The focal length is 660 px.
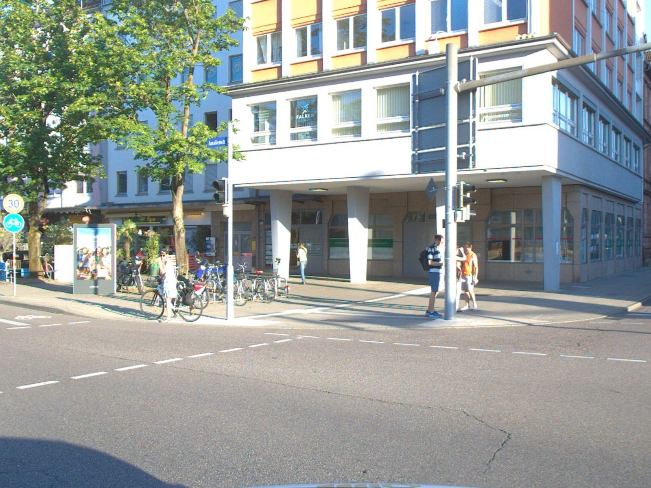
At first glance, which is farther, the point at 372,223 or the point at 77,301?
the point at 372,223

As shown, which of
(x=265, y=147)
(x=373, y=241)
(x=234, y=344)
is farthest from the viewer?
(x=373, y=241)

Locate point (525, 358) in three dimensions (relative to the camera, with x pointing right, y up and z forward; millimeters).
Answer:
(2955, -1607, 9684)

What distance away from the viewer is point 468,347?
35.6 ft

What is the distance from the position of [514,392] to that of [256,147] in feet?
72.7

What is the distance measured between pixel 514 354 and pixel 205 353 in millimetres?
4713

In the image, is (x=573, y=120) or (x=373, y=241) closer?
(x=573, y=120)

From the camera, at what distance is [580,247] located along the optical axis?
27.5m

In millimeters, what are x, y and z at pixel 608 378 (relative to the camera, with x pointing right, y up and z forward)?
(3423, -1553, 7911)

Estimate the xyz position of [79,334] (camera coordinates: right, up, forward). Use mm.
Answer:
(-4650, -1636, 12500)

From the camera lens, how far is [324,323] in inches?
575

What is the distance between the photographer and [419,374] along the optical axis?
8.20 m

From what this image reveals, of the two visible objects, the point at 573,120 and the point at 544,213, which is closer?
the point at 544,213

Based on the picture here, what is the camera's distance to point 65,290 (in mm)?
24783

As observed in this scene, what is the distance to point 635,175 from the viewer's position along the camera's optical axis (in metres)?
38.3

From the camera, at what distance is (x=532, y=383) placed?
770 cm

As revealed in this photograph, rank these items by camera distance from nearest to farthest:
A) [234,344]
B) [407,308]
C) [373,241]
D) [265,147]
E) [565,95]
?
[234,344], [407,308], [565,95], [265,147], [373,241]

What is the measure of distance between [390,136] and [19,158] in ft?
53.0

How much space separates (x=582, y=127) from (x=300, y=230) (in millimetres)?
15337

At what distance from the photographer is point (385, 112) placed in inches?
998

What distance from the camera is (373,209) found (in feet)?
108

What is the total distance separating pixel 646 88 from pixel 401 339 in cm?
4211

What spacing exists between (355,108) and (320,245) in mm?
10292
